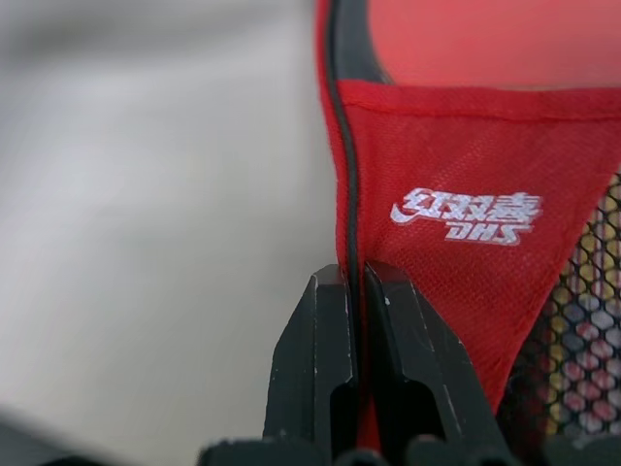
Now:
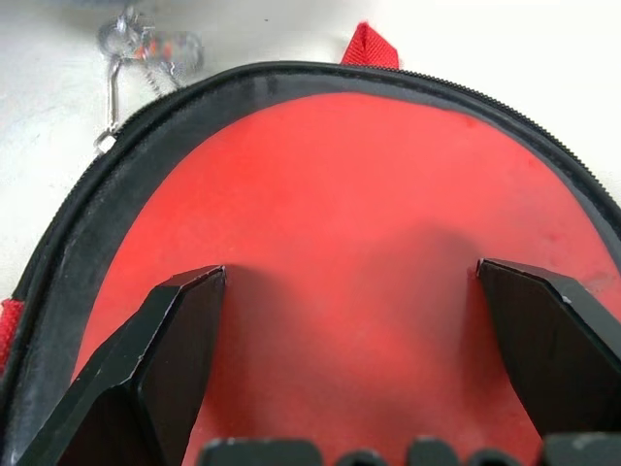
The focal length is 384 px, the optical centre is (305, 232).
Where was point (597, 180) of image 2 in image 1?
out of view
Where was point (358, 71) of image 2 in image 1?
out of view
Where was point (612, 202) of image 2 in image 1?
out of view
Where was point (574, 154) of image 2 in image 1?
out of view
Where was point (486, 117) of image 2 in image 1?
out of view
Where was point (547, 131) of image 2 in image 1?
out of view
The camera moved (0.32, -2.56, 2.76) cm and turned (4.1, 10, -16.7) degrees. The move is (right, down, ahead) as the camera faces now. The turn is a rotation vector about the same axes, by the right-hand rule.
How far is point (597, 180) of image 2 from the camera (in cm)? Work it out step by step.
In image 1: out of view, so can't triangulate
Depth by eye ≈ 13.0 cm
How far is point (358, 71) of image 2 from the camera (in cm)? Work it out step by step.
In image 1: out of view, so can't triangulate
Depth by eye ≈ 13.5 cm
